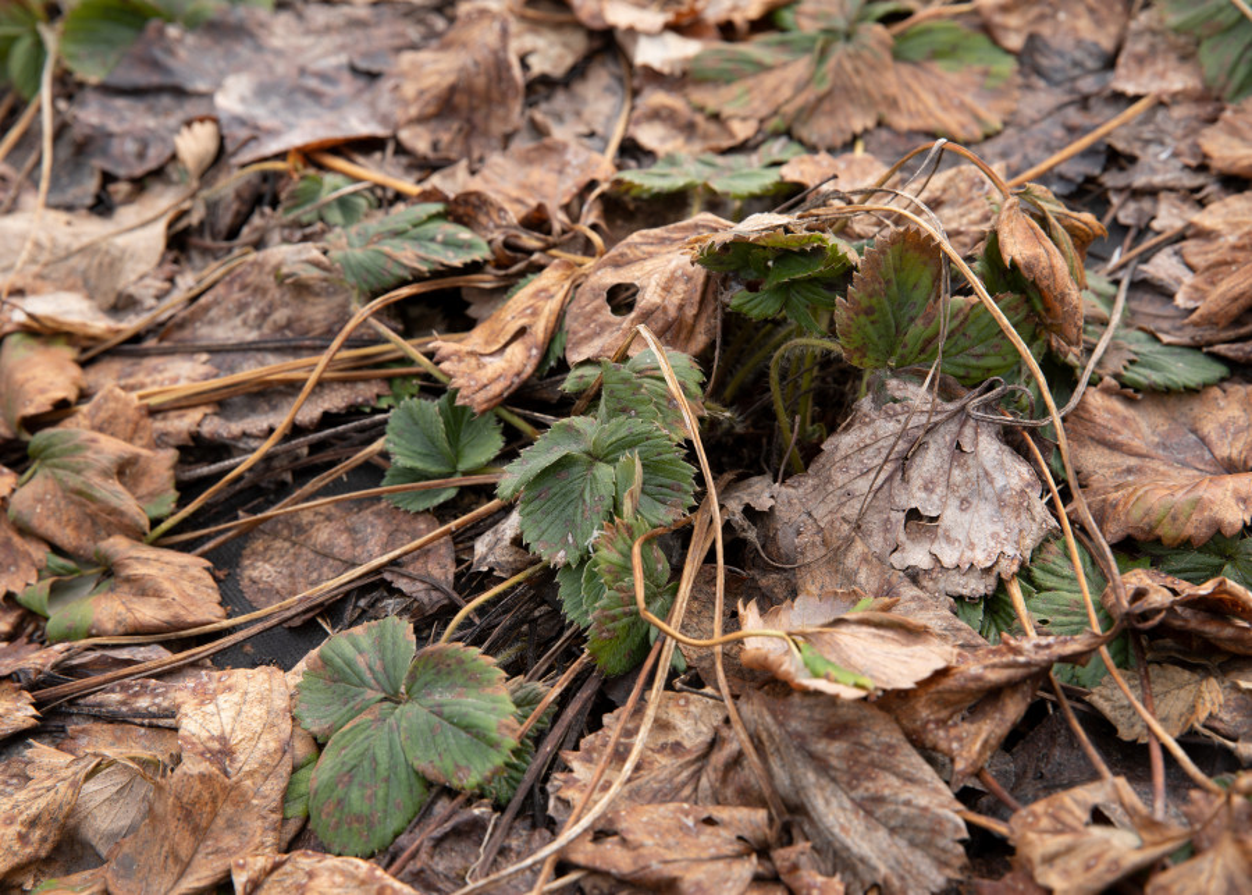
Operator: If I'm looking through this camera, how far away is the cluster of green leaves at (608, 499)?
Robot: 27 cm
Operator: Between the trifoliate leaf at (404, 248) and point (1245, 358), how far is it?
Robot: 26 cm
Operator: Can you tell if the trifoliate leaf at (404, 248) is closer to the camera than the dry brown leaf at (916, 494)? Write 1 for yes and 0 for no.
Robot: 0
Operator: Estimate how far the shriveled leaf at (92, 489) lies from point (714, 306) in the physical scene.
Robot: 20 cm
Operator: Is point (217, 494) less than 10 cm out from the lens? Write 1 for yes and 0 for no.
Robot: 0
